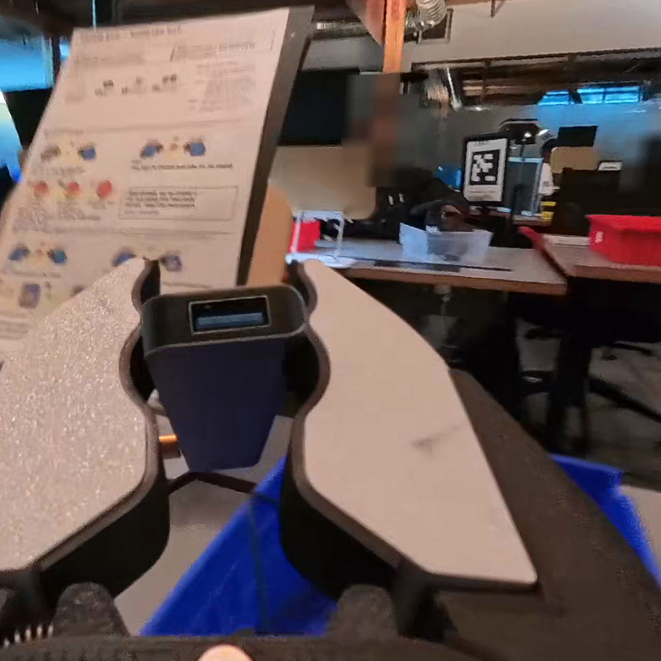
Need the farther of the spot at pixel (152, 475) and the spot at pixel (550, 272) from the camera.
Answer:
the spot at pixel (550, 272)
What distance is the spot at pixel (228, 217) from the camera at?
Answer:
about 20.0 inches
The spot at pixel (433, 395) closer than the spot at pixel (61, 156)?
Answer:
yes
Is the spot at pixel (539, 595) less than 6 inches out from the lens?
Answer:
yes
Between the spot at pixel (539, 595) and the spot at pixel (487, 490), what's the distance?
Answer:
about 0.5 inches
